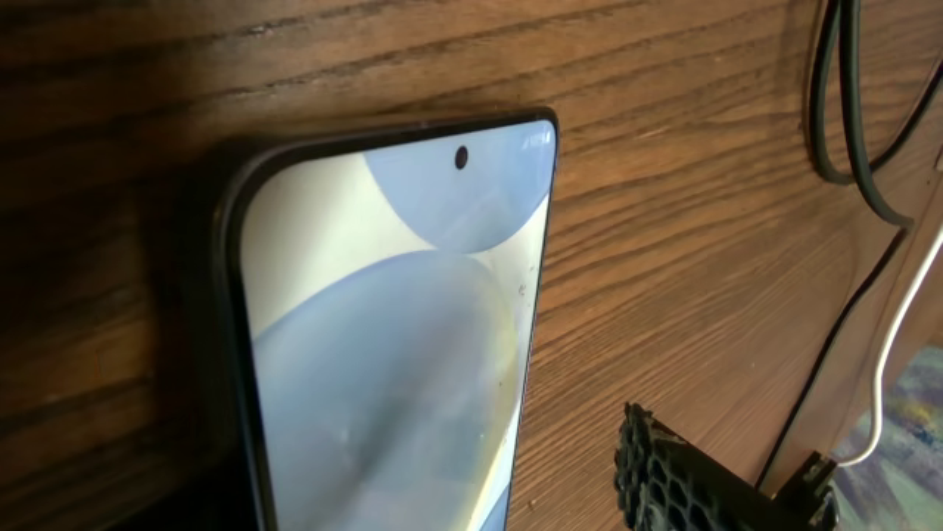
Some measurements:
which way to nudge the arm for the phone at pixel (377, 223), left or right Left
